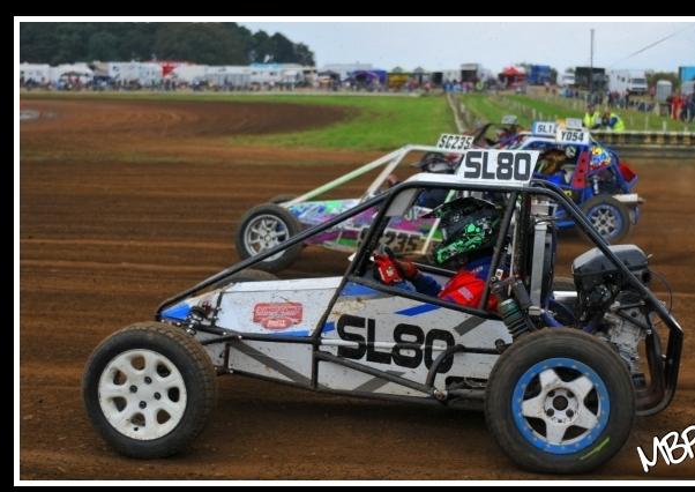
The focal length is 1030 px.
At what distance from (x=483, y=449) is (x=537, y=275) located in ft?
3.40

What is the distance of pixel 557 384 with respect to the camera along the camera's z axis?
518 cm

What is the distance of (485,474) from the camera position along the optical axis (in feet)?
17.6

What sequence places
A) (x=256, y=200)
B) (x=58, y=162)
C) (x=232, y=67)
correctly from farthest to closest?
1. (x=232, y=67)
2. (x=58, y=162)
3. (x=256, y=200)

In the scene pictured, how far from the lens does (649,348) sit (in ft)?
19.4

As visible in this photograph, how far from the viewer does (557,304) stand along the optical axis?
625 cm

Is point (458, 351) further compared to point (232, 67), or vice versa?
point (232, 67)

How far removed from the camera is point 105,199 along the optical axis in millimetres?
16216

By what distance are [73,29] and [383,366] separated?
44.2 metres

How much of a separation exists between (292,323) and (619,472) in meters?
1.99

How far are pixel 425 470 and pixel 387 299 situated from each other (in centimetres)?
97

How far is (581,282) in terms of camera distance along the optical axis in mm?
6003

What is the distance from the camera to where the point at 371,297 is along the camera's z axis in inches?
229

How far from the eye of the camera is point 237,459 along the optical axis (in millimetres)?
5643

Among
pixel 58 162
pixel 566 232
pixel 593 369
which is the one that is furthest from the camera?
pixel 58 162

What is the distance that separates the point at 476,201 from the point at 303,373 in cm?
147

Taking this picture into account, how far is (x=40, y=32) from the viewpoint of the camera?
155ft

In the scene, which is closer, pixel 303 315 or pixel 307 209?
pixel 303 315

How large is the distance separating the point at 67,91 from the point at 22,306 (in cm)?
4458

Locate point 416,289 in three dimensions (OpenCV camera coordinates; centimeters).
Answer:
(41, 26, 618)

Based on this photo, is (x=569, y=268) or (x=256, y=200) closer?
(x=569, y=268)

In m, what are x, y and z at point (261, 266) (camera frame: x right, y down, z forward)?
(-0.89, 0.21, 10.57)

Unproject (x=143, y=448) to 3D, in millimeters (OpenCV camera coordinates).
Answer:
(-1102, 1096, 5558)
